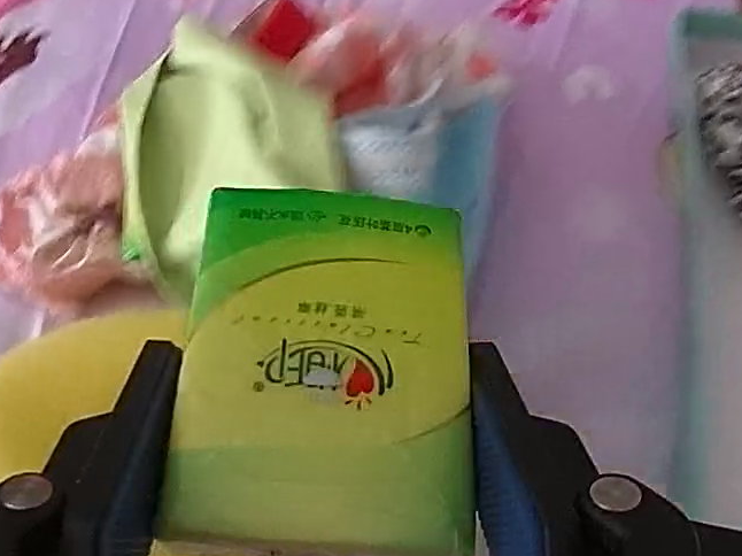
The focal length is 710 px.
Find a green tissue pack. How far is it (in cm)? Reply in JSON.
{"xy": [321, 423], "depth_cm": 9.8}
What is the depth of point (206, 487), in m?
0.092
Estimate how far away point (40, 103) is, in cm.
30.4
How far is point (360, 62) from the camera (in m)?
0.201
